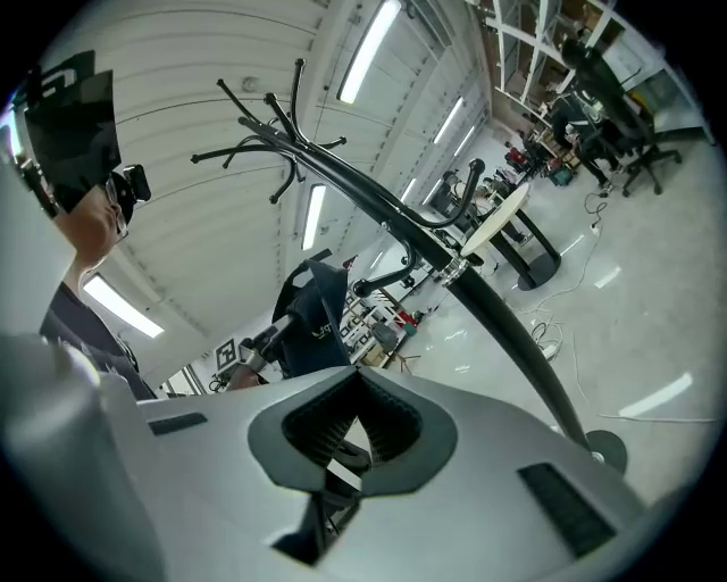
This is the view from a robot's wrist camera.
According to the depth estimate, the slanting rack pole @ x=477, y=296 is 20.5 cm from the camera.
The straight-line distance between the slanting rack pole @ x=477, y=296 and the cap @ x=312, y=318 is 28.9 cm.
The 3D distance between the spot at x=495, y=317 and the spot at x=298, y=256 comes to 337.4 cm.
